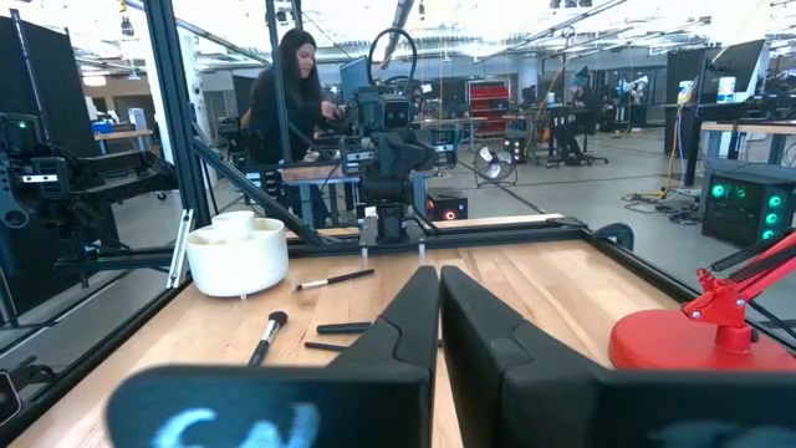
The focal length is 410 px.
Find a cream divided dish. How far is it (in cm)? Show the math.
Position in the image: (239, 247)
Edges: (188, 255), (286, 255)
Size in the image = 286 − 188 = 98 px
Actual size ≈ 13.7 cm
Distance from the camera = focal length × actual size / size in the image = 410 × 13.7 / 98 = 57.3 cm
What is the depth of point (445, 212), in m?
2.756
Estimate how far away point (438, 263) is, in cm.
70.6
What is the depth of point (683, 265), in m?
2.575
